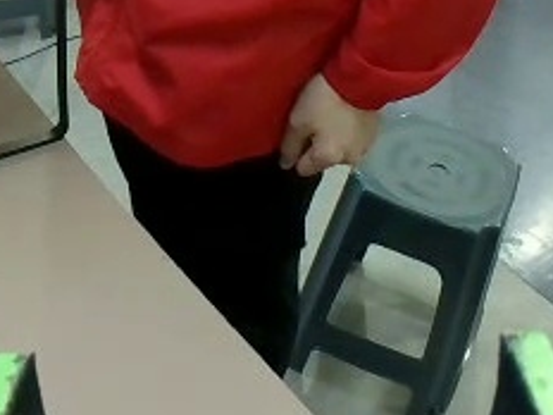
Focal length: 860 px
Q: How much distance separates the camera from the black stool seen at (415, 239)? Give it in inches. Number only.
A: 50
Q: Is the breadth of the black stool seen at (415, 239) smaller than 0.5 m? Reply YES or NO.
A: YES
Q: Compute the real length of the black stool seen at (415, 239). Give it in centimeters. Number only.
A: 42
